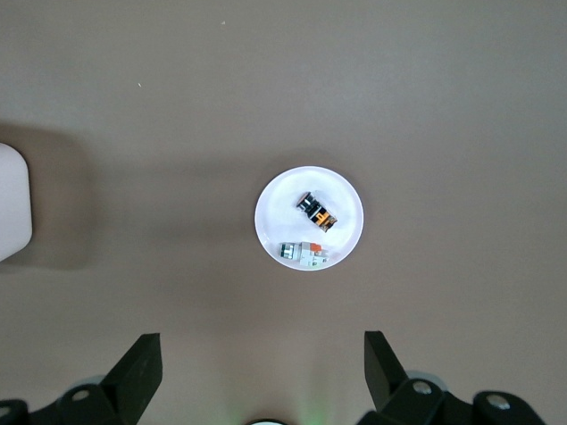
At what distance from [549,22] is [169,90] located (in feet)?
1.94

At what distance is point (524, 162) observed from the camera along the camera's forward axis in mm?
566

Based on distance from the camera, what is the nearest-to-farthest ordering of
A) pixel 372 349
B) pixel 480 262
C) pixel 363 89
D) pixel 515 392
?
pixel 372 349 → pixel 363 89 → pixel 480 262 → pixel 515 392

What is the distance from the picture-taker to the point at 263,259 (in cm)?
62.8

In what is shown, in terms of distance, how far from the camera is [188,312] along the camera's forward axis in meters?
0.66

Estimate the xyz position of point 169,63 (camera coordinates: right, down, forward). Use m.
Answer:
(-0.183, -0.238, 0.550)

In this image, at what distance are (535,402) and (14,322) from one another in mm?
1048

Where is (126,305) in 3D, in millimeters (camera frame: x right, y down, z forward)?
(-303, 180, 664)

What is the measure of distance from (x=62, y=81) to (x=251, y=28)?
32.2 cm

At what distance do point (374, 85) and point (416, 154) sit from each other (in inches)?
5.18

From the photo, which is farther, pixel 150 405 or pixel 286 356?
pixel 150 405

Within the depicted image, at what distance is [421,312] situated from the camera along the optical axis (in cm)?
64.2

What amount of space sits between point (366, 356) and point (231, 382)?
0.64m

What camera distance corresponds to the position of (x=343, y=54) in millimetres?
535

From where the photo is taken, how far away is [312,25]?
1.729 feet

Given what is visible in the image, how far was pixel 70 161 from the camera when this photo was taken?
59.6 cm

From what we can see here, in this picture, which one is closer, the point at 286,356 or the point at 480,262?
the point at 480,262

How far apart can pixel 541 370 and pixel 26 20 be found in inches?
43.17

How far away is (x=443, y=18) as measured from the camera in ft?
1.70

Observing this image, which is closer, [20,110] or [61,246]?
[20,110]

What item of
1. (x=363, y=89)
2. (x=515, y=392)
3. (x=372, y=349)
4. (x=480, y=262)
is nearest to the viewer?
(x=372, y=349)

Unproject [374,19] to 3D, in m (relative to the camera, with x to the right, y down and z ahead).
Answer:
(0.138, -0.294, 0.521)

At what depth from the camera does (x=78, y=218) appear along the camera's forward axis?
62.2 centimetres
